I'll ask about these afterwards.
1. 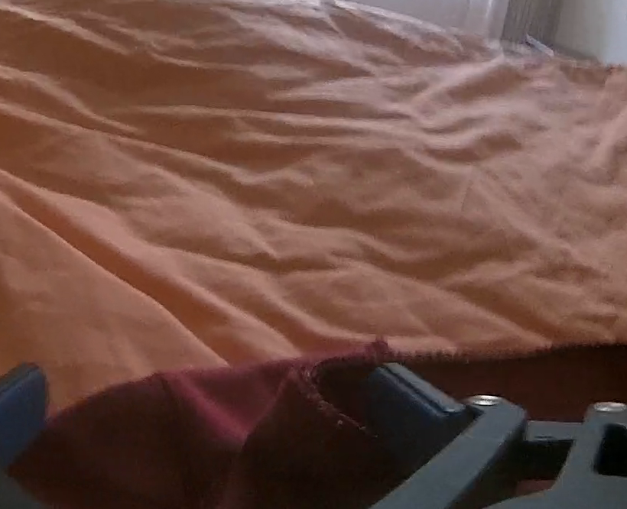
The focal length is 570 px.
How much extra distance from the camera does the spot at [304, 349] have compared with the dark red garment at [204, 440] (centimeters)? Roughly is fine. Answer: 9 cm
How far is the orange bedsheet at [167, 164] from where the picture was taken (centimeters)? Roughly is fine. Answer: 38 cm
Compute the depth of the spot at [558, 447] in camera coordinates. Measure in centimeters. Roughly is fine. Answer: 9 cm
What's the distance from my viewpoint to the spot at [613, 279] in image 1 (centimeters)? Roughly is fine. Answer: 38 cm
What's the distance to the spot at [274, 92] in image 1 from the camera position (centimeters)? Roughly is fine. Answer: 48 cm
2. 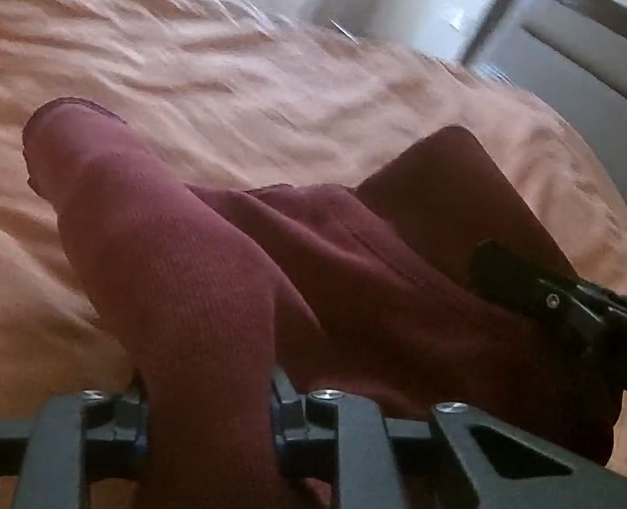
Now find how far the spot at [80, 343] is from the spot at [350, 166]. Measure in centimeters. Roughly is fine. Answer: 41 cm
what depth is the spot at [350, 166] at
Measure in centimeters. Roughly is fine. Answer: 61 cm
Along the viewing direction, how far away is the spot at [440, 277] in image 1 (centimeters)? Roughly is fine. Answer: 34 cm
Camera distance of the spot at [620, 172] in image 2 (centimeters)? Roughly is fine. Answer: 146 cm
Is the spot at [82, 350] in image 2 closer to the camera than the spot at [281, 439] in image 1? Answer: no
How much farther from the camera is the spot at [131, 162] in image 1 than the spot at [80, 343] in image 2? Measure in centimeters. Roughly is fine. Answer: 11 cm
